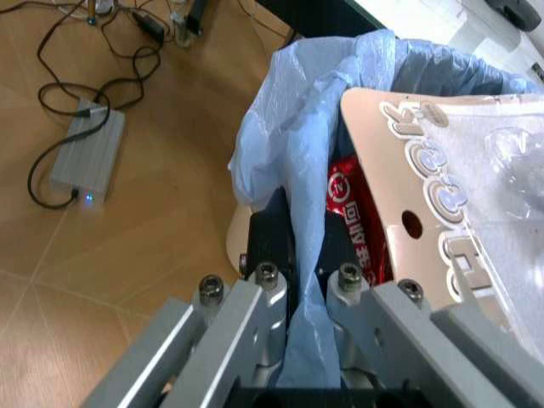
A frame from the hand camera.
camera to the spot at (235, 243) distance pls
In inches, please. Roughly 34.3 in from the viewpoint.
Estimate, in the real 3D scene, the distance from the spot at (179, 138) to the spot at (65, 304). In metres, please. About 0.551 m, straight-line.
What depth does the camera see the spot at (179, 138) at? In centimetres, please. Roughly 104.2 cm.
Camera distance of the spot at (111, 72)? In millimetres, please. Approximately 1012 mm.
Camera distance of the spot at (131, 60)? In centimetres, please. It's 107.5 cm away.
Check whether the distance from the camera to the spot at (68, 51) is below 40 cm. No.
